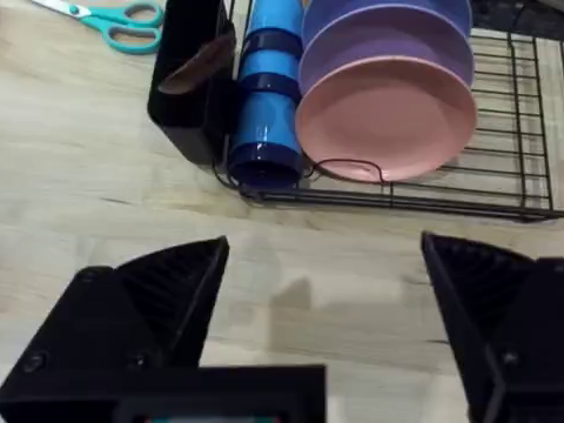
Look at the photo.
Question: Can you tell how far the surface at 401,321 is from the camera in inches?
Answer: 18.4

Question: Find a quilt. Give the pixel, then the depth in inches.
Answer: not in the image

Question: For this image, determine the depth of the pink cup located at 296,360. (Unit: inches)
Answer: not in frame

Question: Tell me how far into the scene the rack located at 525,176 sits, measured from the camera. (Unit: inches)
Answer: 20.2

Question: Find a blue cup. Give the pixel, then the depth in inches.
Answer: 267,106, 17.4in

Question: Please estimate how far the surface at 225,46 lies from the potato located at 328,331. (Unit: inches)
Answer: not in frame

